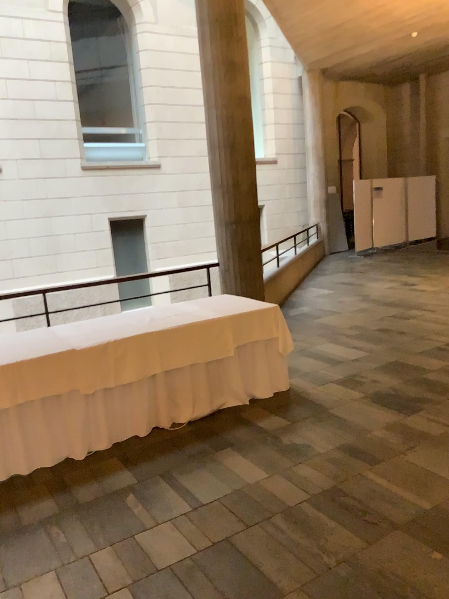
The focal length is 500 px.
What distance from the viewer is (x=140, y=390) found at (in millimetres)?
3553

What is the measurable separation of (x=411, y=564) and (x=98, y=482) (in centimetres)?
178

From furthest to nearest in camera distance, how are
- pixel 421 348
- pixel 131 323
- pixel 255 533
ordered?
pixel 421 348
pixel 131 323
pixel 255 533

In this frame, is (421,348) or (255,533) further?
(421,348)

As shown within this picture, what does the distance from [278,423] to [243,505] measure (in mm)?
1002

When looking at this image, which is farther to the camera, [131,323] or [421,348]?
[421,348]

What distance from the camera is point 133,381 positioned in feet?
11.5

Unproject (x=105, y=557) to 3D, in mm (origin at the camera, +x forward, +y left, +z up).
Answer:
(2332, 551, -1230)

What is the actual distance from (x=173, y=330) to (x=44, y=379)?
94 centimetres

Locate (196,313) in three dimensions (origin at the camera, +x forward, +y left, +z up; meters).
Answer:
(4.01, 0.22, -0.17)

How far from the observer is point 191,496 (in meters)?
2.76

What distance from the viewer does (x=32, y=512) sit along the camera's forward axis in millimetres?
2738

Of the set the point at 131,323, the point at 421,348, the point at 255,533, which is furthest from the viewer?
the point at 421,348

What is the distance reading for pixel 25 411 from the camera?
3.13 metres

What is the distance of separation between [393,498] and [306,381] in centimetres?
175

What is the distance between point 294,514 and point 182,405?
4.64 ft

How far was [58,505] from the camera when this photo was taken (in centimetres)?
279

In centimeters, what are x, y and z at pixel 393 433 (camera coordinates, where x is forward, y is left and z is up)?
(328, -111, -92)

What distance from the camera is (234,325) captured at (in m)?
3.92

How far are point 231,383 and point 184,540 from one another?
163cm

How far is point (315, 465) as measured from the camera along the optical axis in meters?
2.96

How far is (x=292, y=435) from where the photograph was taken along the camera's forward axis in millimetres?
3375
